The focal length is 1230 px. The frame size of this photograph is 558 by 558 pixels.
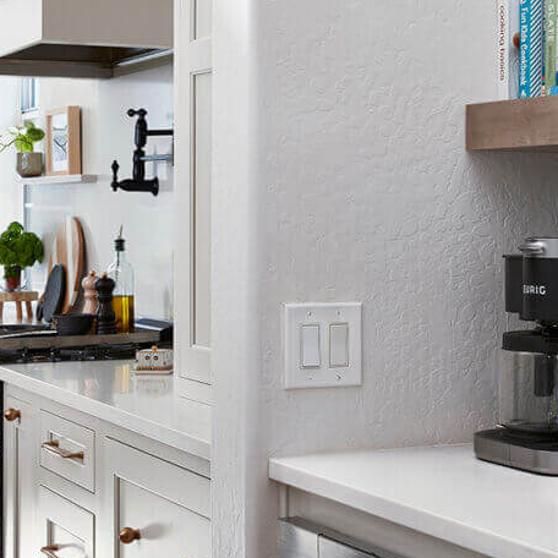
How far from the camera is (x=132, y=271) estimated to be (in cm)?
407

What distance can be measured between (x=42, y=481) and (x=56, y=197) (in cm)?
233

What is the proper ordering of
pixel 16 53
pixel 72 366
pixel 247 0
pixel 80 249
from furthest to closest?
pixel 80 249 > pixel 16 53 > pixel 72 366 > pixel 247 0

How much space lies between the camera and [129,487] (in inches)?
91.8

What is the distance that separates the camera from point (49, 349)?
131 inches

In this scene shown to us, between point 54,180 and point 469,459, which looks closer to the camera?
point 469,459

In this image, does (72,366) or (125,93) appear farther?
(125,93)

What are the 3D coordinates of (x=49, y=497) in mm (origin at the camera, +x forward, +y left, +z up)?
(2733, 506, -481)

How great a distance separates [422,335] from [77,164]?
2985mm

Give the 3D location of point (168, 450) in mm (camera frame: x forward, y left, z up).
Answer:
(2142, 191, -296)

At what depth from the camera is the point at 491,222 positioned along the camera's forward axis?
1.86 metres

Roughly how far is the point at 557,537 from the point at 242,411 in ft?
1.83

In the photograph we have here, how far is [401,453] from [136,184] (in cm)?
222

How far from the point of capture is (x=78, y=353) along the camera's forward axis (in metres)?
3.29

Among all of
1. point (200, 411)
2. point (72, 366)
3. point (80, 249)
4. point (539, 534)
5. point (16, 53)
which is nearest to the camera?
point (539, 534)

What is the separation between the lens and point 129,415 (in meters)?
2.27

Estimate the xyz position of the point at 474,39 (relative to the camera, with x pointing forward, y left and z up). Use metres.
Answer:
(1.84, -0.29, 0.36)

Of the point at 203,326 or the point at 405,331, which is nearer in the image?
the point at 405,331

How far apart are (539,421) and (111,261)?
113 inches

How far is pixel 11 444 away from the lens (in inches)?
117

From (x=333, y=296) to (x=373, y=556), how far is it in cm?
41

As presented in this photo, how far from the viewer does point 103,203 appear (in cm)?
444

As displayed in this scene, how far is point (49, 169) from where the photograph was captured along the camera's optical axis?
15.9 ft
